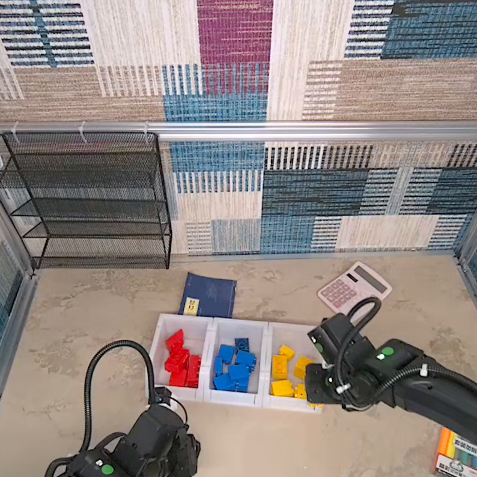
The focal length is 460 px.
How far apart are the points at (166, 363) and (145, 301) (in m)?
0.246
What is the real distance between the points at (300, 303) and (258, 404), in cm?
31.2
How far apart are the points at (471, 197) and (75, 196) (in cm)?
98.1
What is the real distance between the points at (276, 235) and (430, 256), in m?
0.432
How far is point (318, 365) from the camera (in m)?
0.772
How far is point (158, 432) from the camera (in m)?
0.629
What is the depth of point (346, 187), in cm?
111.3
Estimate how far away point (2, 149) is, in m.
0.938
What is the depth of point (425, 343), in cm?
106.1
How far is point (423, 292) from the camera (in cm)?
114.6
